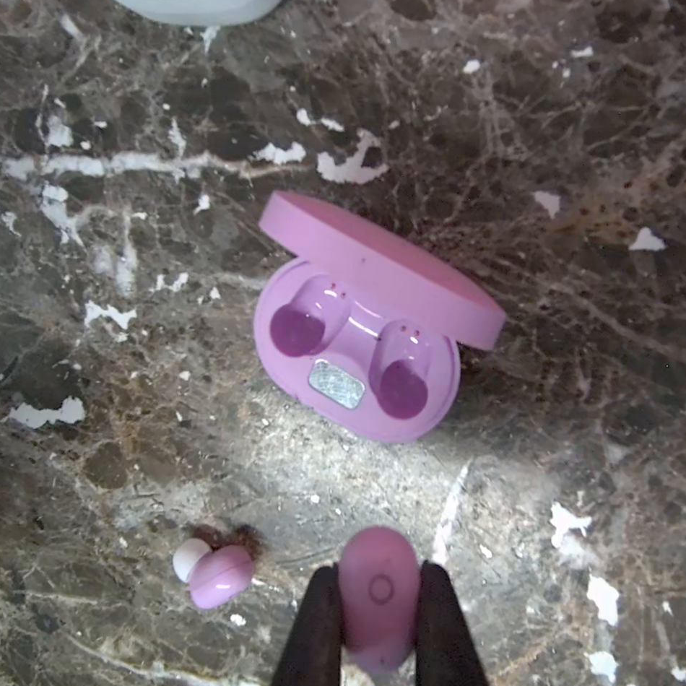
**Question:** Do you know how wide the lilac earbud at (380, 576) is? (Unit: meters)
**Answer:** Approx. 0.013 meters.

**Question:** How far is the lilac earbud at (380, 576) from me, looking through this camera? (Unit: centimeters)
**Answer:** Approx. 8.3 centimeters.

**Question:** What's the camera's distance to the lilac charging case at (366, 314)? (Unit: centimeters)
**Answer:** Approx. 13.1 centimeters.

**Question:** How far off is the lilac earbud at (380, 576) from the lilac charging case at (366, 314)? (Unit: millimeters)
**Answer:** Approx. 64 millimeters.

